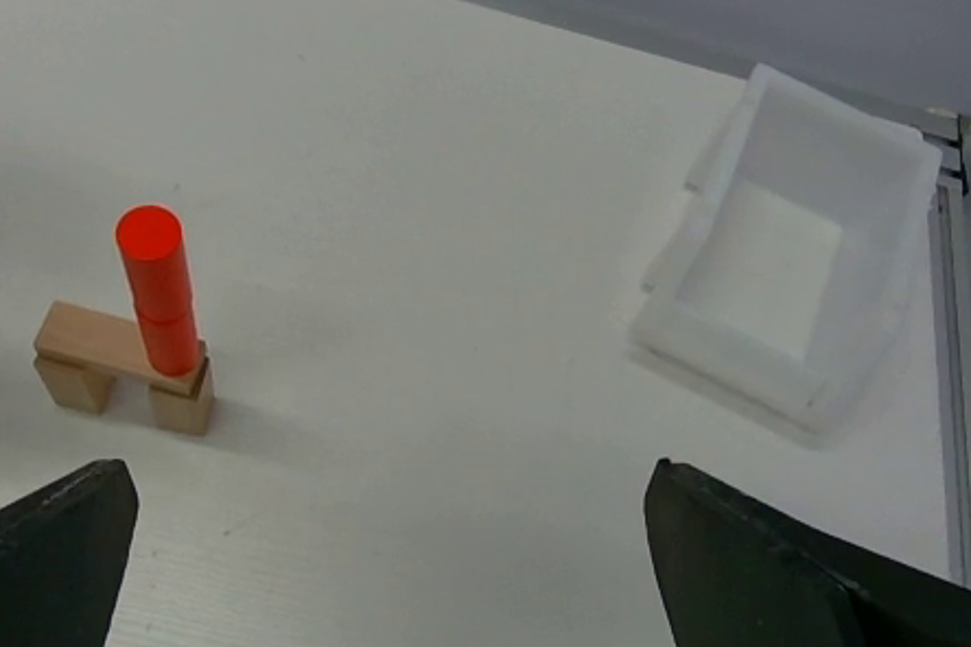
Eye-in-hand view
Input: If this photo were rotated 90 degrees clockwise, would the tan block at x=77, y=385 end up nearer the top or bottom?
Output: top
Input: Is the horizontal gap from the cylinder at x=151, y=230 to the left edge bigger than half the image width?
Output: no
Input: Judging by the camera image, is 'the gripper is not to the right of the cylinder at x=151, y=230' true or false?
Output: false
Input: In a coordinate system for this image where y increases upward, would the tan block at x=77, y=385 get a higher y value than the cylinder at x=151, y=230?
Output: no
